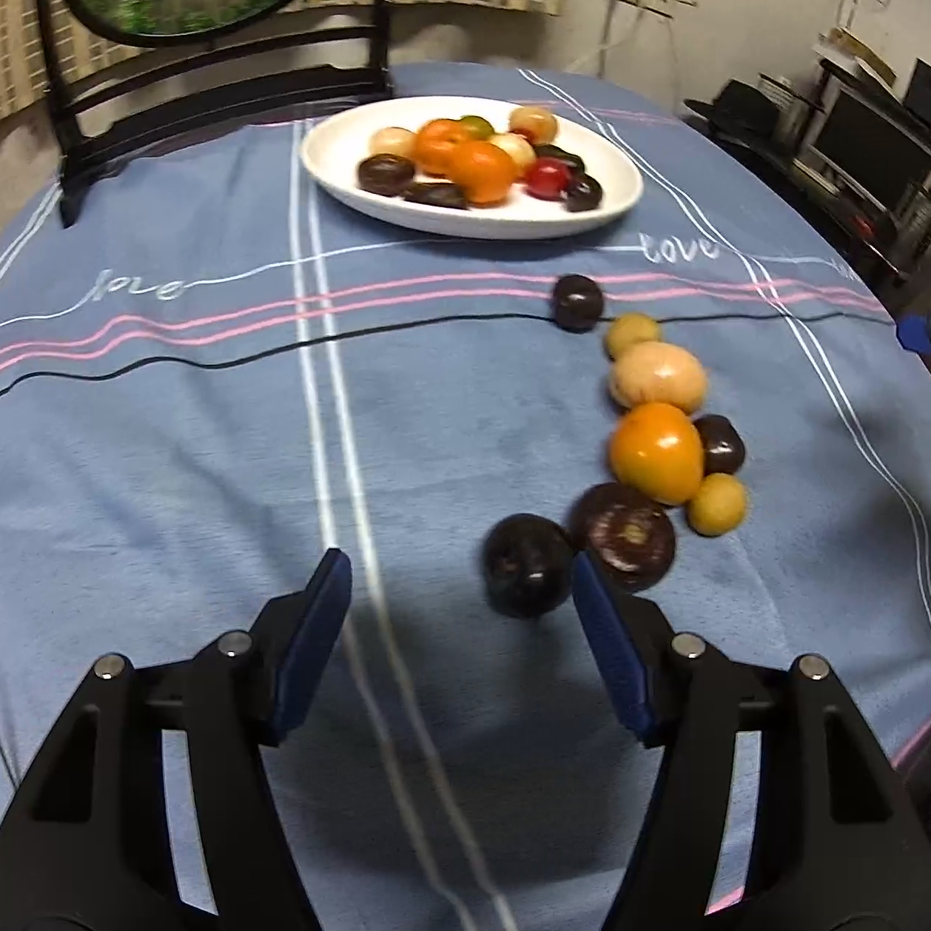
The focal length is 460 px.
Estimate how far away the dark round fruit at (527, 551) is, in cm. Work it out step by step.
Real size ≈ 3.4 cm
Endpoints: (521, 616), (532, 514)
Size in pixels = √((532 − 521)² + (616 − 514)²) = 103 px
Depth = focal length × real size / size in pixels = 460 × 3.4 / 103 = 15.2 cm
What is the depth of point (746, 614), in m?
0.150
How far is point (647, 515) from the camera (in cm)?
15.5
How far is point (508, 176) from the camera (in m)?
0.262
